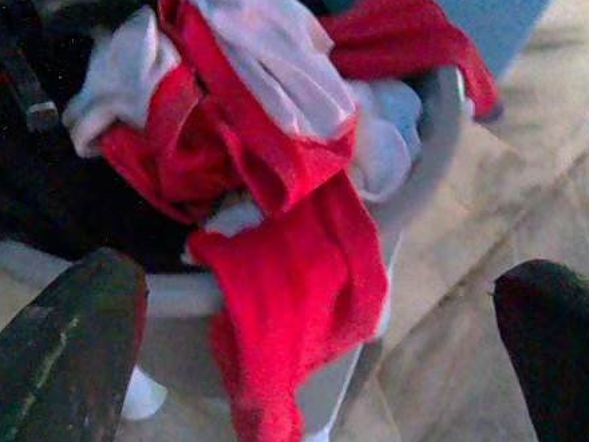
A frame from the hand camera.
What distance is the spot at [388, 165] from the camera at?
28.4 centimeters
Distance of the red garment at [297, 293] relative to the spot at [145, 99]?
11.2 centimeters
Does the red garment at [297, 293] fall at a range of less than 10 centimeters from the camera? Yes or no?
No
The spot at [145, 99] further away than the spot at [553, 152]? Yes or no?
No
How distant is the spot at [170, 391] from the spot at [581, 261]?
71.7 centimeters
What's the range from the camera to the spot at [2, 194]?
24.4 centimeters
